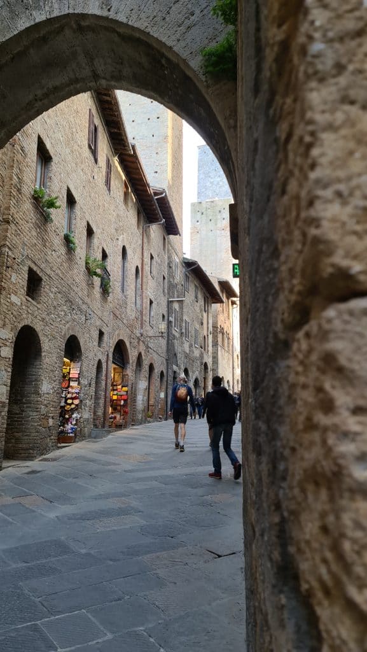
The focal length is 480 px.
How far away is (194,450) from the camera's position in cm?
945

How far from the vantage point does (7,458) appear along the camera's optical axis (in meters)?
8.93

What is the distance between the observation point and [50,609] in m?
2.51

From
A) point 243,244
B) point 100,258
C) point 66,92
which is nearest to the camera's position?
point 243,244

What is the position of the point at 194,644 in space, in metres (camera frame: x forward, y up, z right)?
(2.16, -1.42, 0.05)

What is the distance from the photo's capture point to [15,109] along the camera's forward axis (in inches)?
176

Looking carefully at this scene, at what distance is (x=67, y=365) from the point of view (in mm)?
12047

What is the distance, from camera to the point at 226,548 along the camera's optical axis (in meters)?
3.54

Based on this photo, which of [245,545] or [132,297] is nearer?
[245,545]

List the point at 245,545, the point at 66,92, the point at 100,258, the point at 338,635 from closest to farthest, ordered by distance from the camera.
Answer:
1. the point at 338,635
2. the point at 245,545
3. the point at 66,92
4. the point at 100,258

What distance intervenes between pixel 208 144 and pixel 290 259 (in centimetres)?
336

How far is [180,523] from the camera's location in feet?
13.7

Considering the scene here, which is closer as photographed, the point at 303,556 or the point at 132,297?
the point at 303,556

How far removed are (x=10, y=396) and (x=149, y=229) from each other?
13091mm

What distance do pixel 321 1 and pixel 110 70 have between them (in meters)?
3.96

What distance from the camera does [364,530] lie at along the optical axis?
51cm

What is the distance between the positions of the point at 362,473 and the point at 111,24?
388 centimetres

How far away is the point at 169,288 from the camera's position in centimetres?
2470

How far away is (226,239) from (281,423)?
4864 cm

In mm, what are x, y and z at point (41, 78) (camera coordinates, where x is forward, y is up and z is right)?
(4238, 2166, -1249)

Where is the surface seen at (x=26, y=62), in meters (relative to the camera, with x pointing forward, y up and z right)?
(4.01, 2.19, -1.30)

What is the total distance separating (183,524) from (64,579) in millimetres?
1455

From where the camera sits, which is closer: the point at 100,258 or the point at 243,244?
the point at 243,244
